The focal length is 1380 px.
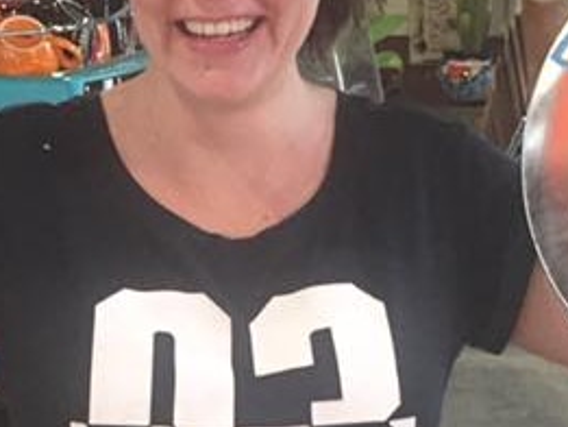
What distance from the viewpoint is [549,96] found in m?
0.95

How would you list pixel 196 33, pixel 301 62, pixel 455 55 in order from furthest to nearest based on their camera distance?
pixel 455 55
pixel 301 62
pixel 196 33

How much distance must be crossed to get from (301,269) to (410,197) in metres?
0.11

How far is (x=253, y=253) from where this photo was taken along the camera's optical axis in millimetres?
1065

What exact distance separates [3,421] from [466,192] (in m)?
1.12

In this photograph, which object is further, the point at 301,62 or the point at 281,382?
the point at 301,62

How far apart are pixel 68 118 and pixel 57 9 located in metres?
1.08

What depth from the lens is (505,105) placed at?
162 centimetres

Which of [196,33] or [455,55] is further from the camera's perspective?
[455,55]

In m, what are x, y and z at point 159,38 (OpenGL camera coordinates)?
(-0.09, 0.13, -1.02)

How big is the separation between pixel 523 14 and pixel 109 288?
22.9 inches

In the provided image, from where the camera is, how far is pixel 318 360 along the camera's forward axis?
1.05m

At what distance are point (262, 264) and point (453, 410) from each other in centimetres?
294

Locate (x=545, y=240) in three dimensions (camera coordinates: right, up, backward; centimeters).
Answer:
(18, -2, -96)

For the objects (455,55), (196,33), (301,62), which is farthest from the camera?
(455,55)

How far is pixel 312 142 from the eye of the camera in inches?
44.3

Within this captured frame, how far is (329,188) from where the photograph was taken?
110 centimetres

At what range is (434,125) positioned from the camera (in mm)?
1143

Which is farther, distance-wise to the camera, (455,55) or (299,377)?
(455,55)

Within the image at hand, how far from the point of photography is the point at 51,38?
196 cm

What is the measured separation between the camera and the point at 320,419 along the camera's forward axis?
3.46 feet

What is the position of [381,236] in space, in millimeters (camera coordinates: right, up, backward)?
(77, -18, -1092)

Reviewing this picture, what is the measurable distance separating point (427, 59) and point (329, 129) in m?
5.82
